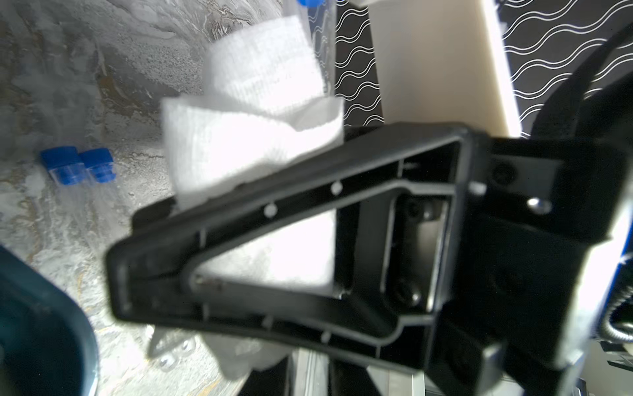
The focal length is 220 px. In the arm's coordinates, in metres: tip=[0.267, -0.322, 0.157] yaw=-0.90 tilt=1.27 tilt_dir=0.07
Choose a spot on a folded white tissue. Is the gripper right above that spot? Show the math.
Folded white tissue: at (254, 137)
Where the gripper would land: (135, 307)
Error right in the picture ≈ -0.060 m (measured in the arm's xy plane; from this camera angle, the point appears right of the landing spot)
Error up in the picture ≈ 0.042 m
Picture right, in the arm's axes = (cos(yaw), sin(yaw)) = (cos(-0.90), sin(-0.90)) = (0.622, -0.783)
Picture up, in the arm's axes = (-sin(yaw), cos(yaw)) = (0.783, 0.622)
Move = error right * picture right + error up * picture up = -0.060 * (0.622, -0.783) + 0.042 * (0.783, 0.622) = (-0.004, 0.073) m
New position = tip + move = (0.267, -0.322) + (-0.004, 0.073) = (0.263, -0.249) m
Distance to move = sqrt((-0.004)^2 + 0.073^2) = 0.073 m
Lined up (within 0.02 m)? 0.073 >= 0.02, so no
